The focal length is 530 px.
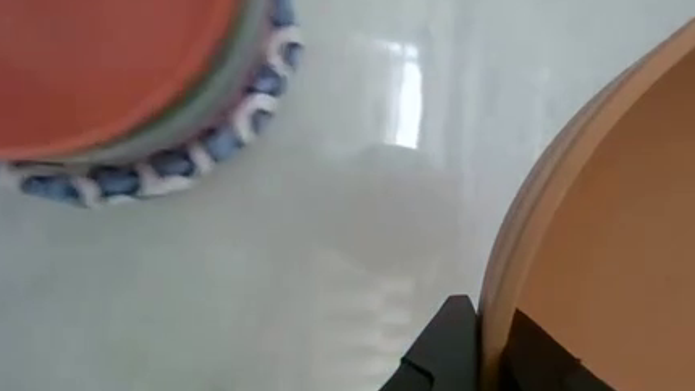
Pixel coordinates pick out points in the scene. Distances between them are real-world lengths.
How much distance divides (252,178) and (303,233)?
0.153 feet

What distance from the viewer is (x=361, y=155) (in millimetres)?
318

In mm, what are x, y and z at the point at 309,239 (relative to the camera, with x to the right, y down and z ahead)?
(-22, 27, 324)

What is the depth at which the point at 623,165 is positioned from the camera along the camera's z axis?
0.357 ft

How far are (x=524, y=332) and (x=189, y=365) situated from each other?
28.7cm

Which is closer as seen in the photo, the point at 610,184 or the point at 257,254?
the point at 610,184

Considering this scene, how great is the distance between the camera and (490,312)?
0.265 ft

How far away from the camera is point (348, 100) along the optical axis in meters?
0.323

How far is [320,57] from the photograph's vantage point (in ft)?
1.068

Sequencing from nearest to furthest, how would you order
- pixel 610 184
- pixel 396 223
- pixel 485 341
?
pixel 485 341
pixel 610 184
pixel 396 223

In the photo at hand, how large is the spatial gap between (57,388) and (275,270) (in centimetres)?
14.0

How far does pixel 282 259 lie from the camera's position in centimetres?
32.8

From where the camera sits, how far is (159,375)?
0.325 meters

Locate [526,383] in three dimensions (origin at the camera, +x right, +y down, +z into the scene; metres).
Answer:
(0.023, 0.025, 0.065)

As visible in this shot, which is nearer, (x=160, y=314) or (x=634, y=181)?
(x=634, y=181)

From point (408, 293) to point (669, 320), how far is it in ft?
0.646

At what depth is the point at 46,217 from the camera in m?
0.323

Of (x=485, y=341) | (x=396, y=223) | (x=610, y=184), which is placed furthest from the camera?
(x=396, y=223)

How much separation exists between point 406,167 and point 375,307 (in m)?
0.087

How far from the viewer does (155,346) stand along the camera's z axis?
326 millimetres

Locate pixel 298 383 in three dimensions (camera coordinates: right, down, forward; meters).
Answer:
(-0.030, 0.116, 0.323)

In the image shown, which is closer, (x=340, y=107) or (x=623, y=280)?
(x=623, y=280)

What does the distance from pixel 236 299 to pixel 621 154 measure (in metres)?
0.268
